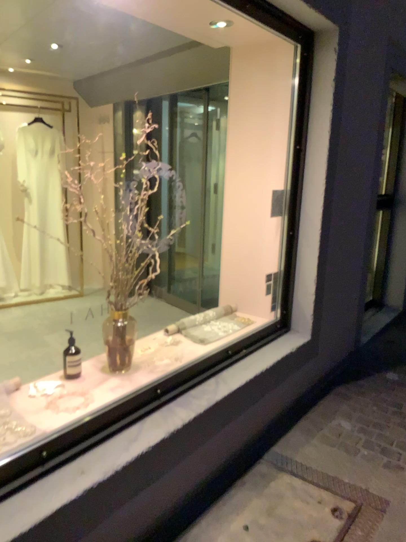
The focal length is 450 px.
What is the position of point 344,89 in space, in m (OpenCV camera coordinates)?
(0.81, -1.01, 2.59)

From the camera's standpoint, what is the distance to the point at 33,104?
427cm

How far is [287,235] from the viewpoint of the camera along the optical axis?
8.95ft

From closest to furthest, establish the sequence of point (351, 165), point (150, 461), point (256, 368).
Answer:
point (150, 461)
point (256, 368)
point (351, 165)

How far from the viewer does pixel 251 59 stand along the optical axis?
8.59 ft

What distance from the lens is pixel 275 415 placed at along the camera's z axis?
2451 mm

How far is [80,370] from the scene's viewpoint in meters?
2.04

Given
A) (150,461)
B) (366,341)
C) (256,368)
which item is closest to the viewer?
(150,461)

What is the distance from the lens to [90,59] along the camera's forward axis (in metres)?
3.85

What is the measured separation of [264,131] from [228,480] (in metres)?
1.87

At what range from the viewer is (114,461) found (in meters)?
1.48

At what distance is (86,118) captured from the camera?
4586 mm

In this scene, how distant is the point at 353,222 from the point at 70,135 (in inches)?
118

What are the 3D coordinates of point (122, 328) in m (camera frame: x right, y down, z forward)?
(-0.35, 0.28, 1.99)

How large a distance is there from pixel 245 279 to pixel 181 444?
1.29m

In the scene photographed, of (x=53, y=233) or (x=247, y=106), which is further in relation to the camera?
(x=53, y=233)

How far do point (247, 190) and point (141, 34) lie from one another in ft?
4.25

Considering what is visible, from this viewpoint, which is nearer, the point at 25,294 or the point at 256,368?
the point at 256,368

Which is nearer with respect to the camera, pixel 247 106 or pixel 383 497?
pixel 383 497

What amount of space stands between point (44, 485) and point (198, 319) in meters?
1.41

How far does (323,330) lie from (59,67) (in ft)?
11.1

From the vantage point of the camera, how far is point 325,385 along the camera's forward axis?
294 cm

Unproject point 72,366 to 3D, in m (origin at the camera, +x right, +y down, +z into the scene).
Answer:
(-0.57, 0.44, 1.99)
